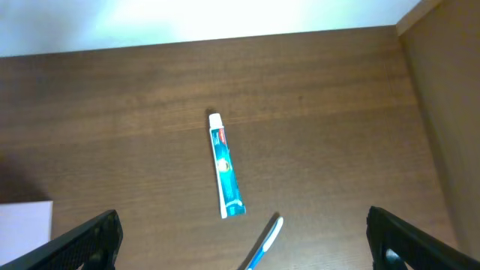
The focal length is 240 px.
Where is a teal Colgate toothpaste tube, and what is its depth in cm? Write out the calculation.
Position in the image: (232, 207)
Opposite edges: (220, 118), (233, 215)
Apparent size = √((233 − 220)² + (215 − 118)²) = 98 px
True size ≈ 14.1 cm
Depth = focal length × true size ÷ apparent size = 240 × 14.1 ÷ 98 = 34.5 cm
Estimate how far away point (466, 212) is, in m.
0.36
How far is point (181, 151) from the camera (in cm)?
36.5
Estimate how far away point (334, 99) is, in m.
0.40
